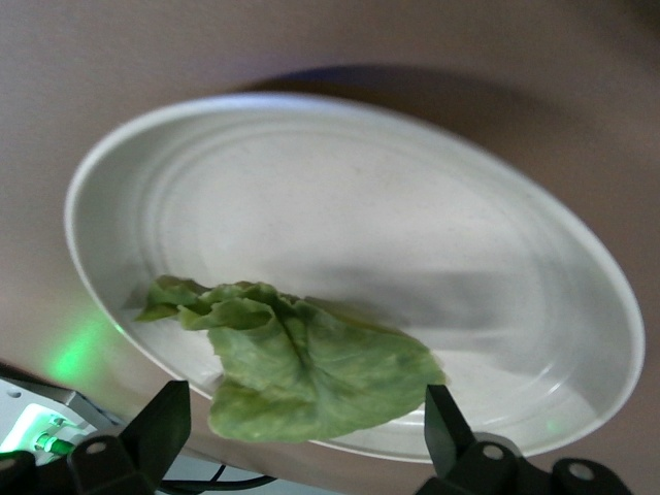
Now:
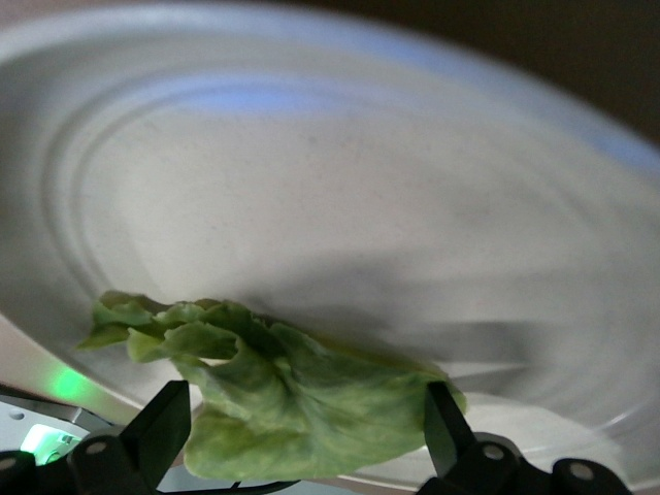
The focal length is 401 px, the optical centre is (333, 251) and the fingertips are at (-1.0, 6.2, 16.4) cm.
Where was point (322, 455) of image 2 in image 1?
[325, 420]
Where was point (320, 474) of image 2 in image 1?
[322, 436]
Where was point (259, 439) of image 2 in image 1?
[272, 406]
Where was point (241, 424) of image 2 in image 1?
[257, 393]
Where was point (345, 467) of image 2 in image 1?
[344, 430]
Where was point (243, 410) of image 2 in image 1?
[260, 381]
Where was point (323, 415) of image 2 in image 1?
[329, 385]
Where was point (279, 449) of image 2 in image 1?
[289, 414]
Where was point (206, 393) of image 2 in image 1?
[228, 366]
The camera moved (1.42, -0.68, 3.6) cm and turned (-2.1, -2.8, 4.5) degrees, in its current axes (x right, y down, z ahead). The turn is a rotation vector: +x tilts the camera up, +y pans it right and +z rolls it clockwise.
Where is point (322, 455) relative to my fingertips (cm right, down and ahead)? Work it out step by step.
In image 1: (325, 420)
Lens distortion: small
Without the rotation = (325, 420) rotated by (2.1, 2.8, -4.5) degrees = (357, 402)
Disparity in y = 402 − 455 = -53 px
Pixels from centre = 402 − 251 = 151 px
Depth = (focal length × move down − pixels from centre × move ahead) ÷ disparity = (401 × (-0.68) − 151 × 3.6) ÷ (-53) = (-272.68 − 543.6) ÷ (-53) = -816.28 ÷ (-53) = 15.4 cm
Right of the camera = (x − centre x) × depth ÷ focal length = (322 − 333) × 15.4 ÷ 401 = -0.4 cm
Down from the camera = (y − centre y) × depth ÷ focal length = (455 − 251) × 15.4 ÷ 401 = 7.8 cm
From the fingertips = (right, down, depth) − fingertips = (-0.4, 7.8, 15.4) − (-1.0, 6.2, 16.4) = (0.6, 1.6, -1.0) cm
Between the fingers? maybe
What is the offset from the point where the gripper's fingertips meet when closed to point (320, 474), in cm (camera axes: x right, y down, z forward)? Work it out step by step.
In image 1: (322, 436)
Lens distortion: small
Without the rotation = (322, 436) rotated by (2.1, 2.8, -4.5) degrees = (355, 418)
Disparity in y = 418 − 474 = -56 px
Pixels from centre = 418 − 251 = 167 px
Depth = (focal length × move down − pixels from centre × move ahead) ÷ disparity = (401 × (-0.68) − 167 × 3.6) ÷ (-56) = (-272.68 − 601.2) ÷ (-56) = -873.88 ÷ (-56) = 15.6 cm
Right of the camera = (x − centre x) × depth ÷ focal length = (320 − 333) × 15.6 ÷ 401 = -0.5 cm
Down from the camera = (y − centre y) × depth ÷ focal length = (474 − 251) × 15.6 ÷ 401 = 8.7 cm
From the fingertips = (right, down, depth) − fingertips = (-0.5, 8.7, 15.6) − (-1.0, 6.2, 16.4) = (0.5, 2.5, -0.8) cm
Between the fingers? no
